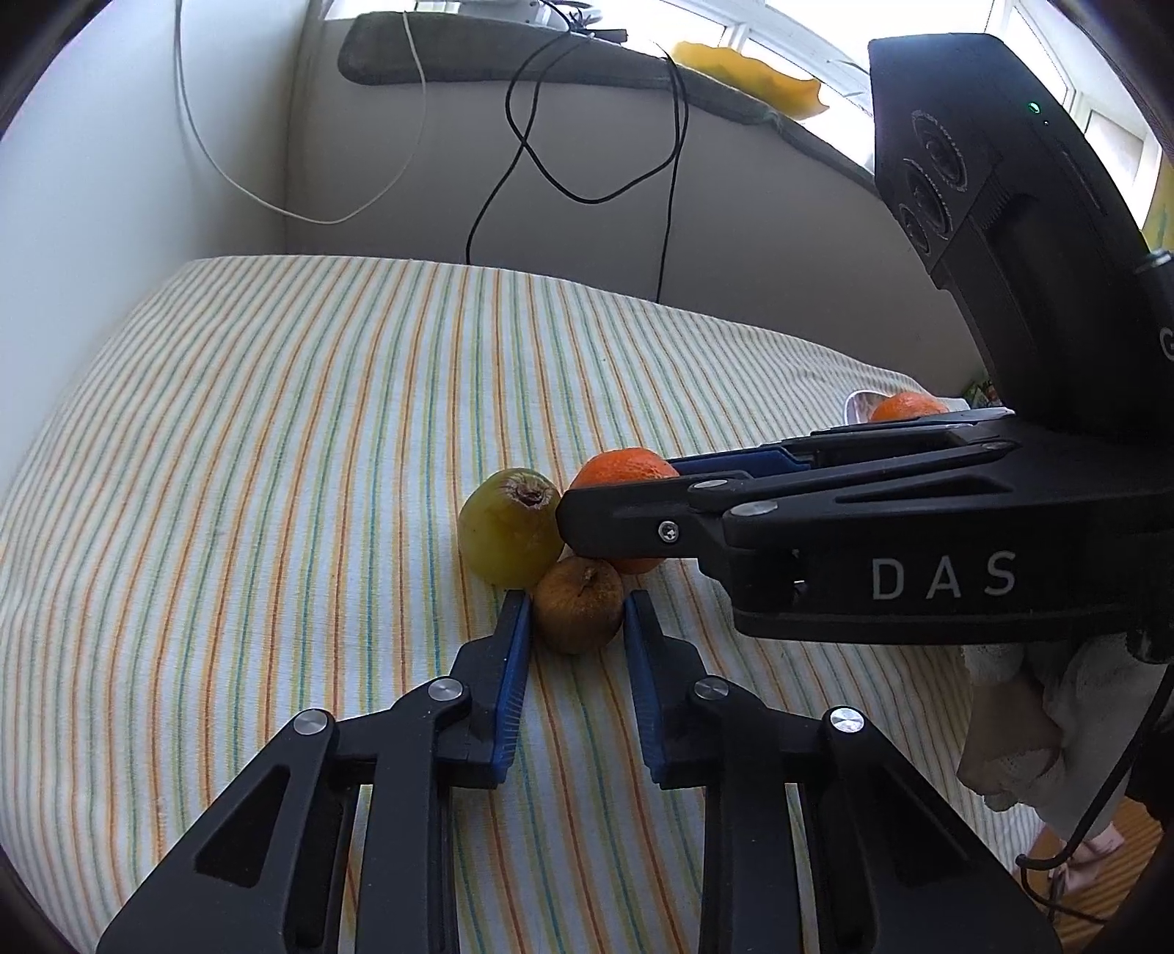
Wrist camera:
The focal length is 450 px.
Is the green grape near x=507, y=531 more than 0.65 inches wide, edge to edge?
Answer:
Yep
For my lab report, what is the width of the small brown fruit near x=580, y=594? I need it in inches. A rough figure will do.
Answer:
That'd be about 1 inch.
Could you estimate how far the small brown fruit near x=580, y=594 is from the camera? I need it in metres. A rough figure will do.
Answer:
It's about 0.11 metres away.
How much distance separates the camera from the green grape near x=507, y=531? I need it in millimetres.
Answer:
The green grape near x=507, y=531 sits about 116 millimetres away.
